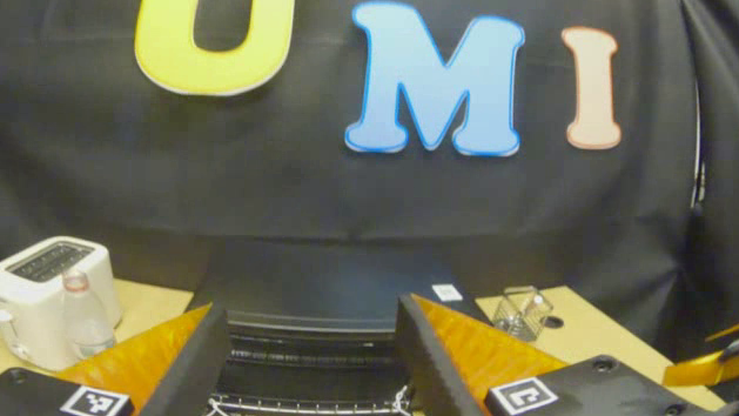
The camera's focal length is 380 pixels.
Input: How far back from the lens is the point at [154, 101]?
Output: Roughly 0.589 m from the viewpoint.
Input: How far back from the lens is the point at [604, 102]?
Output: Roughly 0.754 m from the viewpoint.
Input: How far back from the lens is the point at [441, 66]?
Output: Roughly 0.669 m from the viewpoint.
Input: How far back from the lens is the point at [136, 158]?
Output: Roughly 0.610 m from the viewpoint.
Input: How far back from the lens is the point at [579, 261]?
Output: Roughly 0.865 m from the viewpoint.
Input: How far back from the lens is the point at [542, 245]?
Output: Roughly 0.822 m from the viewpoint.
